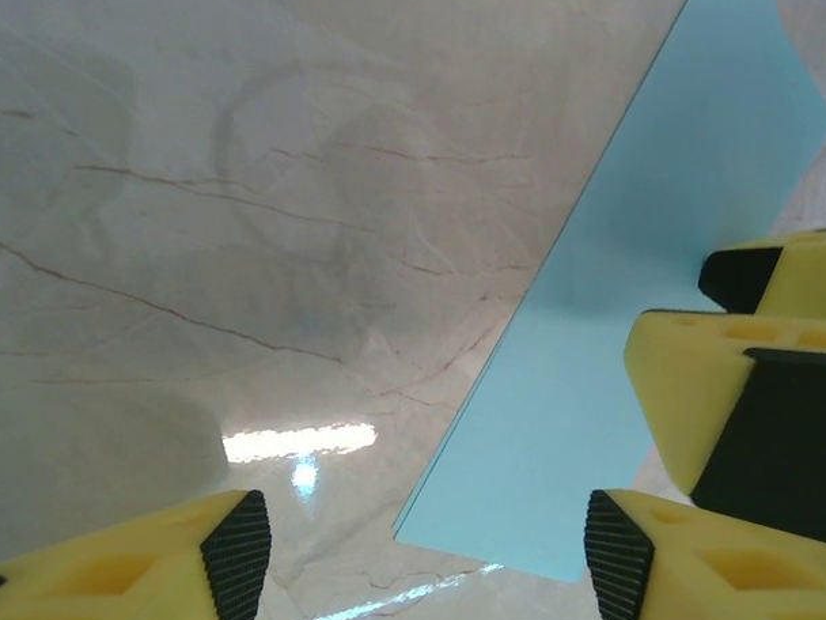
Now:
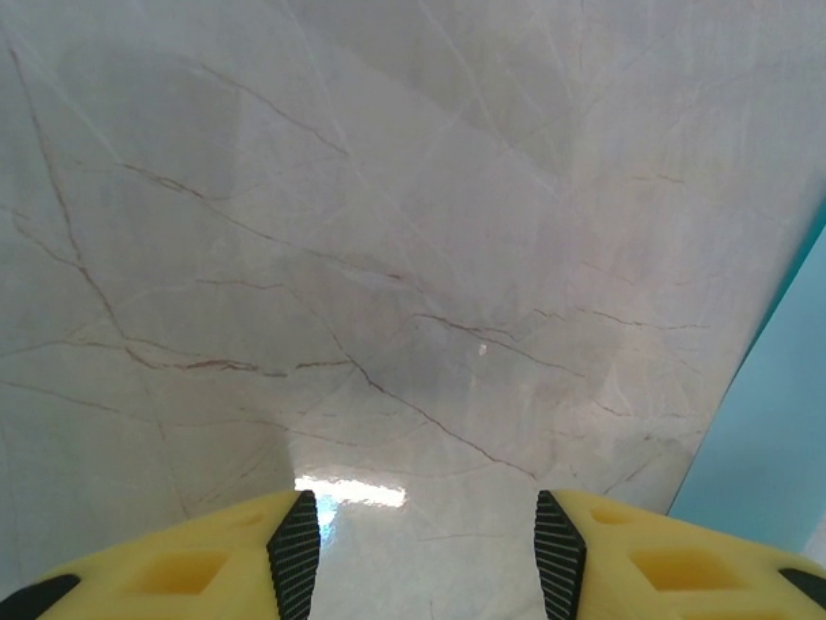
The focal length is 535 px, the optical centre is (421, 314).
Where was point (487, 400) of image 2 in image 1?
[236, 274]
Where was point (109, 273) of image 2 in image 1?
out of view
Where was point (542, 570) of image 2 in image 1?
on the gripper
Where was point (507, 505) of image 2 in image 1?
[312, 399]
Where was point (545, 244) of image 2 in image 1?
[259, 57]
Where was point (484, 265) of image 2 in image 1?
[169, 92]
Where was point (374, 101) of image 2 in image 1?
out of view
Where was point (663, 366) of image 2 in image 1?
[483, 209]
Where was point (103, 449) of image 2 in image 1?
out of view
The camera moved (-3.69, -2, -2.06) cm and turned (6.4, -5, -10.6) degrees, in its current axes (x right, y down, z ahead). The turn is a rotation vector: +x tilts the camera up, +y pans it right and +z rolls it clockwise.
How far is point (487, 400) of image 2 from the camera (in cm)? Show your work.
In image 1: (236, 274)
Lens distortion: small
With the camera's turn undone = (236, 274) rotated by (-6.4, 5, 10.6) degrees = (292, 306)
Disparity in x = 292 − 487 = -195 px
Pixels from centre = 292 − 421 = -129 px
Depth = (focal length × move right − pixels from centre × move ahead) / disparity = (535 × (-3.69) − (-129) × (-2.06)) / (-195) = (-1974.15 − 265.74) / (-195) = -2239.89 / (-195) = 11.5 cm
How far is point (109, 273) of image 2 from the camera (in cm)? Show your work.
In image 1: out of view, so can't triangulate
Depth by eye ≈ 7.6 cm
